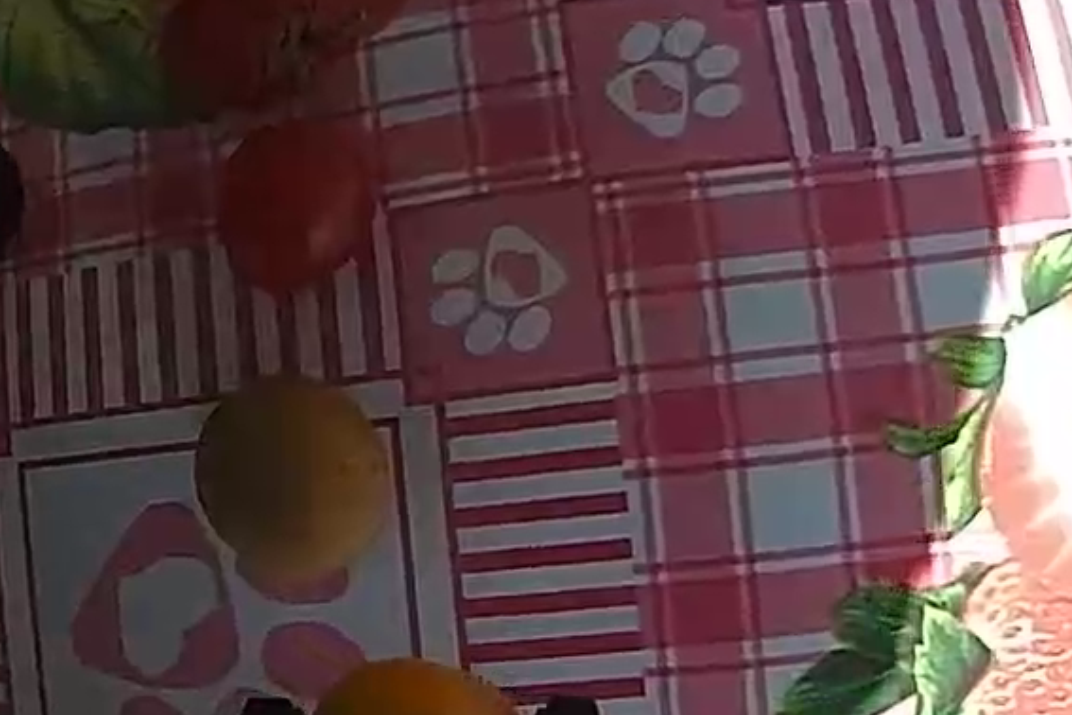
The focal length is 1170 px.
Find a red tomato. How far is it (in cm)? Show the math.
Position in the image: (288, 180)
Endpoints: (293, 122), (293, 290)
Size in the image = 290 - 122 = 168 px
True size ≈ 2.4 cm
Depth = focal length × true size / size in the image = 1170 × 2.4 / 168 = 16.7 cm
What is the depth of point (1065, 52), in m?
0.14
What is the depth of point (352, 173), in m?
0.15
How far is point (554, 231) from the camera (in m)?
0.16
